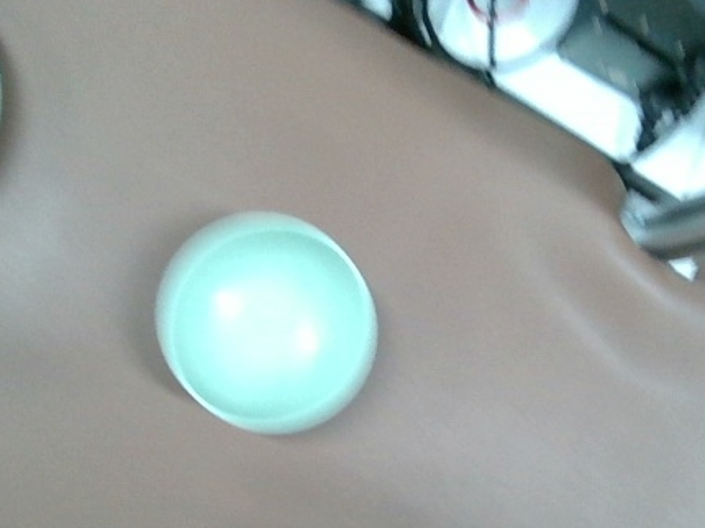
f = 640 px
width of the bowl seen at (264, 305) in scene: 16.2 cm
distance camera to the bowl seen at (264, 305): 45.4 cm
